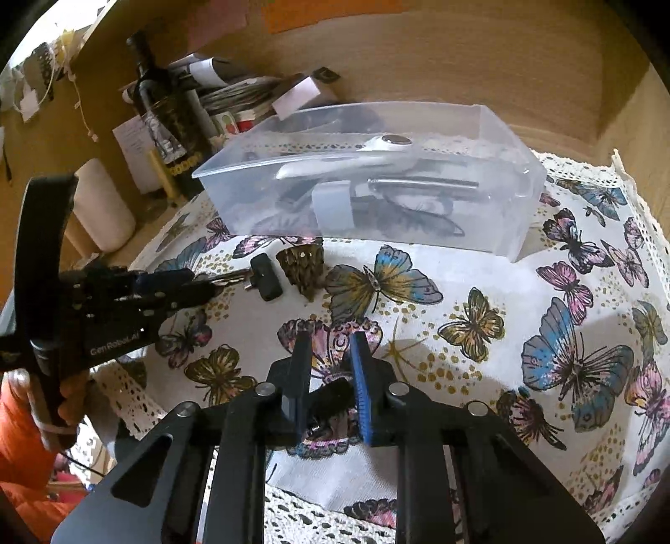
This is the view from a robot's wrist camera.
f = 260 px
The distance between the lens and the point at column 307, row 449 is 4 in.
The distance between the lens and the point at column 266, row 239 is 9 in.
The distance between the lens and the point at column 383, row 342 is 6 in.
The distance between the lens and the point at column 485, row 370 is 4 in.
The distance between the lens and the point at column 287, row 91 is 11 in.
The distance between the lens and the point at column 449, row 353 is 5 in.
